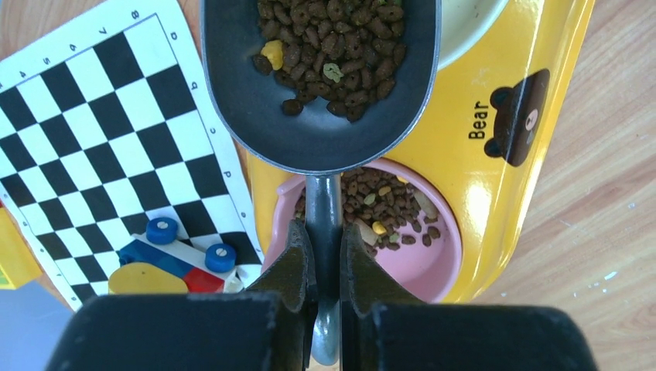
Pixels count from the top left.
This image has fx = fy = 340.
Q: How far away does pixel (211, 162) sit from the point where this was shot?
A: about 28.6cm
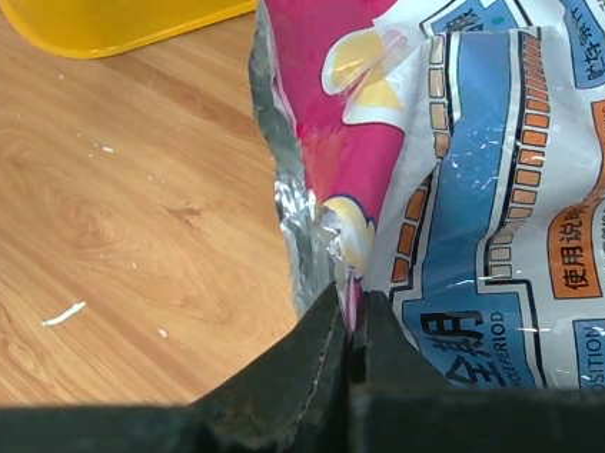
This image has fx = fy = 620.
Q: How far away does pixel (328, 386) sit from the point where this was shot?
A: about 9.0cm
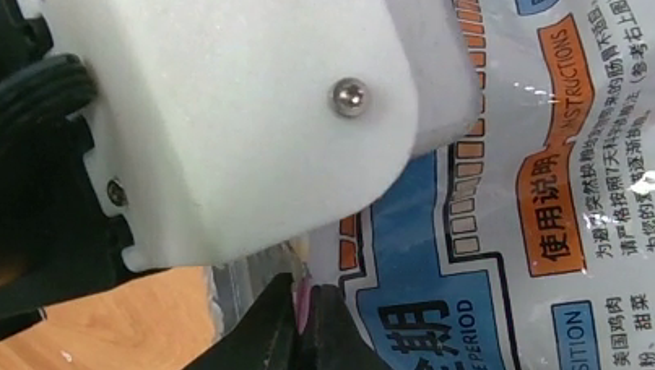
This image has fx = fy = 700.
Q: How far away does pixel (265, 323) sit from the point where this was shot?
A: about 11.5cm
